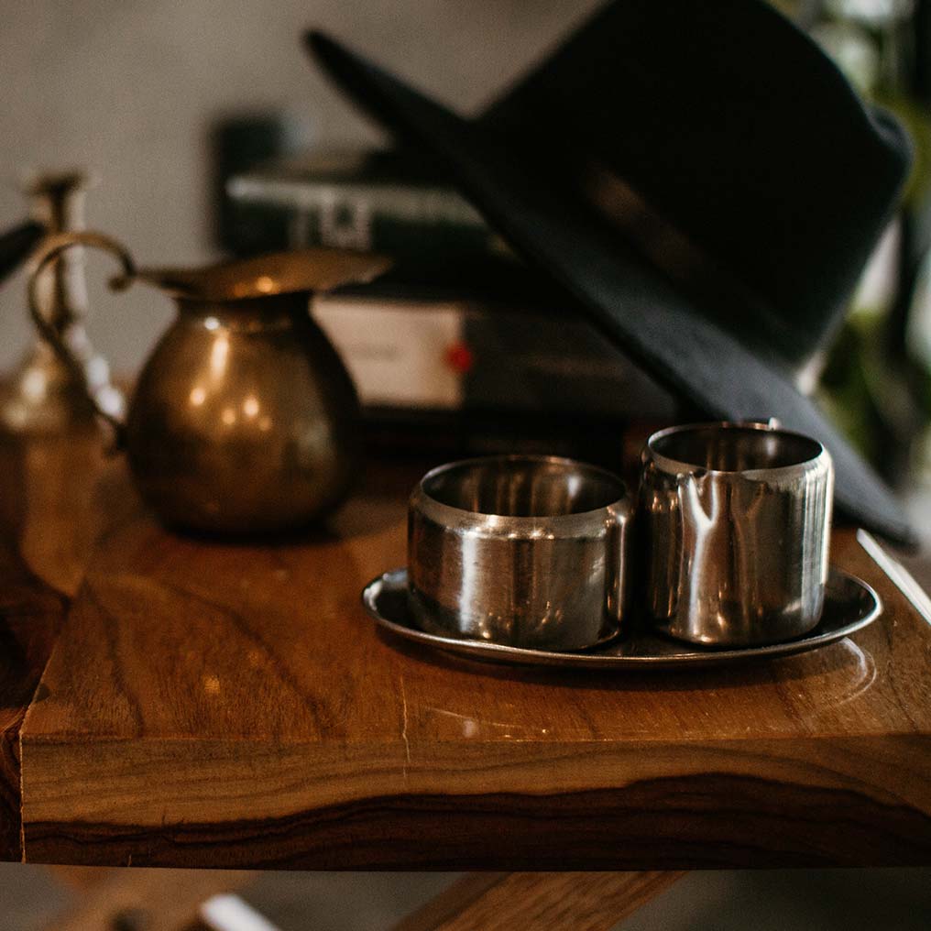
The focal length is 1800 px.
[request] Does the brass pitcher at pixel column 235, row 391 measure less than 70 mm from side to side? Answer yes or no.
[reply] No
[request] What's the depth to the brass pitcher at pixel column 235, row 391?
[reply] Roughly 749 mm from the viewpoint.
[request] Estimate how far from the lens the metal cup at pixel column 735, row 531 is.
[reply] Close to 640 mm.
[request] What is the true length of the hat brim at pixel column 613, row 283, not its size in pixels?
[reply] Roughly 338 mm at its longest.
